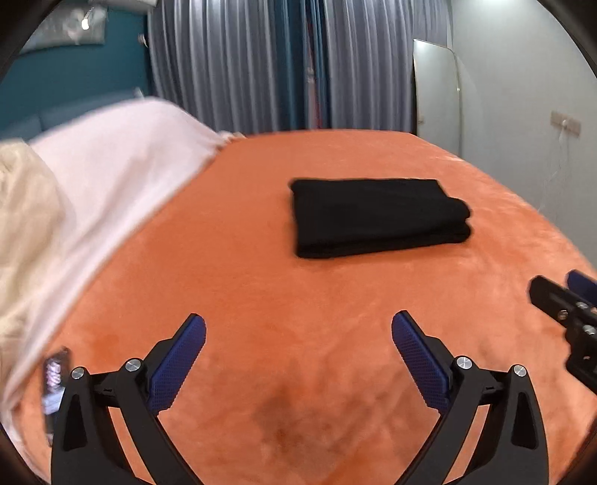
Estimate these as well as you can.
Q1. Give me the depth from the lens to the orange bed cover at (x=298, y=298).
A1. ~30.2 centimeters

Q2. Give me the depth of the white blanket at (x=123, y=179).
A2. ~49.5 centimeters

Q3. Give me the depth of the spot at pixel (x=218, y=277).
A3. ~34.8 centimeters

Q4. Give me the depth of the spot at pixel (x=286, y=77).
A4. ~149.5 centimeters

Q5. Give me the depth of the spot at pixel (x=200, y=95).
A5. ~156.2 centimeters

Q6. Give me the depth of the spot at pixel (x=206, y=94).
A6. ~156.2 centimeters

